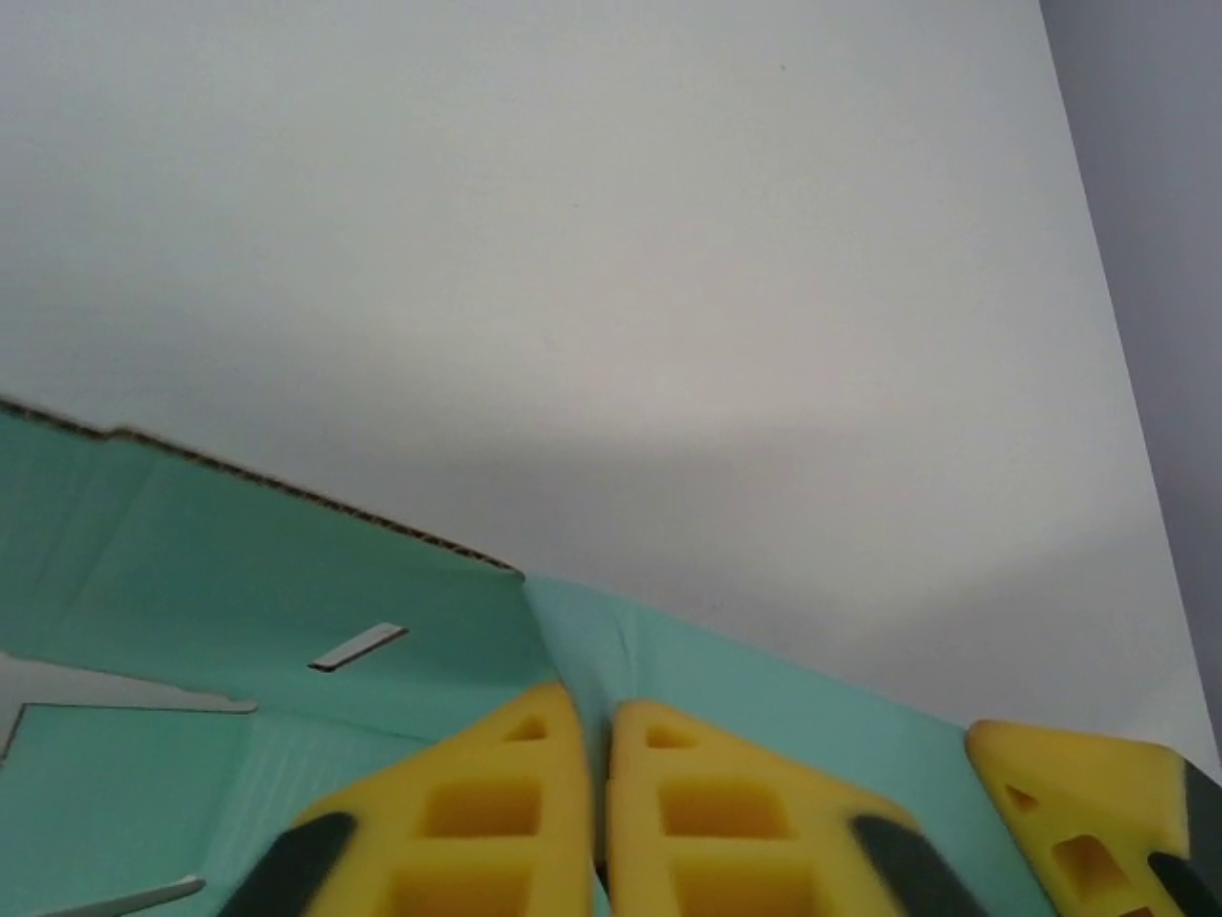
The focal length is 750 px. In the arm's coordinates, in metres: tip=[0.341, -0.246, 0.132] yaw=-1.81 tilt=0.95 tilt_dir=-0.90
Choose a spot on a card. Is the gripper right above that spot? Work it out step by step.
Card: pixel (230, 631)
Where the gripper would land: (320, 690)
Gap right in the image ≈ -0.022 m
Gap up in the image ≈ 0.013 m
Image right, in the arm's axes = (cos(yaw), sin(yaw)) = (cos(-1.81), sin(-1.81)) = (-0.237, -0.972)
Image up, in the arm's axes = (-sin(yaw), cos(yaw)) = (0.972, -0.237)
Move = gap right * image right + gap up * image up = -0.022 * (-0.237, -0.972) + 0.013 * (0.972, -0.237) = (0.018, 0.018) m
New position = tip + move = (0.341, -0.246) + (0.018, 0.018) = (0.359, -0.228) m
Distance to move = sqrt(0.018^2 + 0.018^2) = 0.025 m
Lined up (within 0.02 m)? 0.025 >= 0.02, so no
